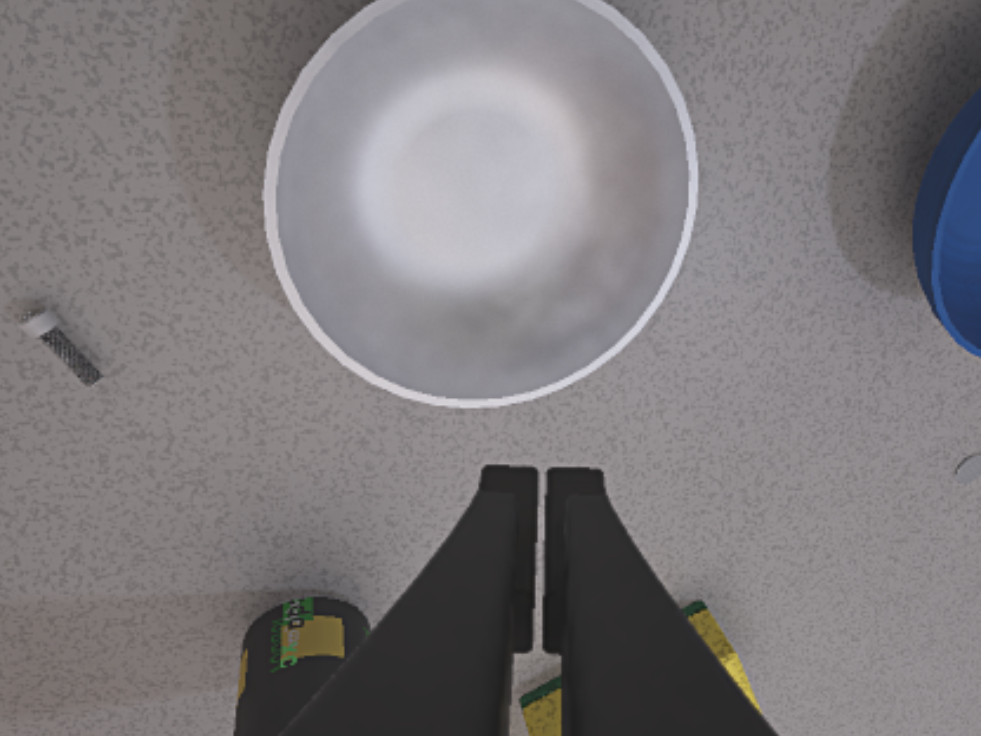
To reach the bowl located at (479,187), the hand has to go left.
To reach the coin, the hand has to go right.
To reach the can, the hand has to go left.
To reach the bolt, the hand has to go left.
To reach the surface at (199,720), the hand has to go left.
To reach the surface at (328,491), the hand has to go left.
